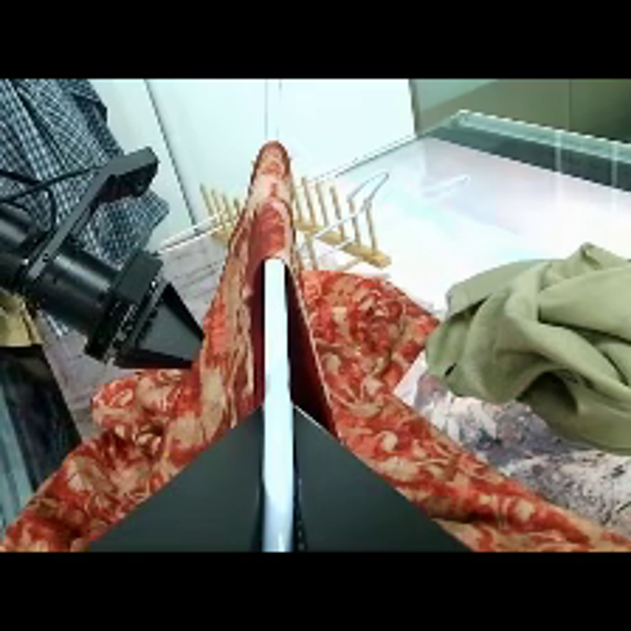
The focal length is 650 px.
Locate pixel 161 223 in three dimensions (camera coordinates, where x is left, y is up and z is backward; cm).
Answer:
(27.0, 30.2, -156.1)

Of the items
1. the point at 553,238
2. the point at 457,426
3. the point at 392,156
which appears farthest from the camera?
the point at 392,156

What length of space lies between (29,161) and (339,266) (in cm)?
50.6

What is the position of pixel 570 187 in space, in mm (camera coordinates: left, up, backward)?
(-507, 276, -1108)

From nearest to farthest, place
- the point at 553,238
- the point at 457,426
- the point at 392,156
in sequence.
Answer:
the point at 457,426 < the point at 553,238 < the point at 392,156

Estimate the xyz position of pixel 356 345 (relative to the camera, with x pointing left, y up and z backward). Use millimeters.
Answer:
(-106, 5, -829)

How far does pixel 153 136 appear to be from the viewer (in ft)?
5.104

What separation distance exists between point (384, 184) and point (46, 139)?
0.635m

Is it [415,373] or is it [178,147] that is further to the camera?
[178,147]

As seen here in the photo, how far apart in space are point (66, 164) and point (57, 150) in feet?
0.089

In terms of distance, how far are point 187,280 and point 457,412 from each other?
1.956 feet

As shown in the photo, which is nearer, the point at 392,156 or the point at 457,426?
the point at 457,426

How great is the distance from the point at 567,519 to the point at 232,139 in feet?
4.264

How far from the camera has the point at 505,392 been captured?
2.179ft

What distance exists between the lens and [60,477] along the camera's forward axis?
725 millimetres

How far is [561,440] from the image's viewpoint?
64.5 centimetres

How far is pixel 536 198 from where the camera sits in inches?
43.27

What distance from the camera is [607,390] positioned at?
0.571 metres

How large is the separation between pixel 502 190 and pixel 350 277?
0.412 meters

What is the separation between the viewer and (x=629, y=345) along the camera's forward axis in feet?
1.987

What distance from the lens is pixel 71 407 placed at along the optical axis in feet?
2.993

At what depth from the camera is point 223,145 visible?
1588mm
